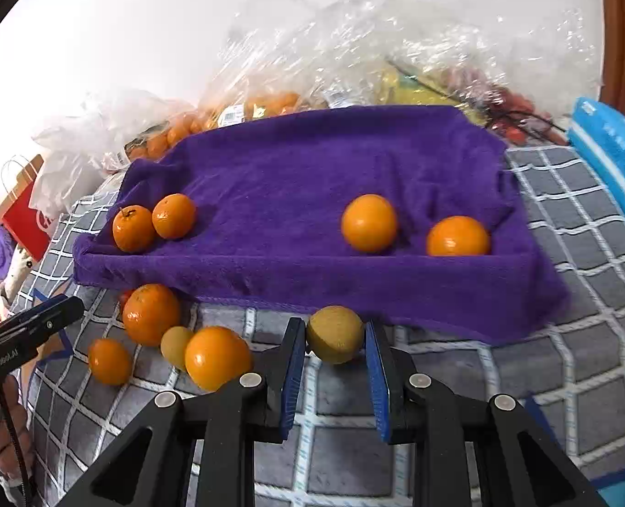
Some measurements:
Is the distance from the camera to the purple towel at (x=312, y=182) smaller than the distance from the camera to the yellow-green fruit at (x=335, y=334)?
no
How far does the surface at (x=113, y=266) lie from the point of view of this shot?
approximately 17.8 centimetres
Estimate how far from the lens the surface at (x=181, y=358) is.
approximately 13.5 centimetres
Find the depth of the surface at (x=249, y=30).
approximately 29.2 centimetres
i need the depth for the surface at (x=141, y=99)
approximately 31.7 centimetres
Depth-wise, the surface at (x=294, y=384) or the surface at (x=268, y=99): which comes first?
the surface at (x=294, y=384)
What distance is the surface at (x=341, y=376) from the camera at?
approximately 12.6 centimetres
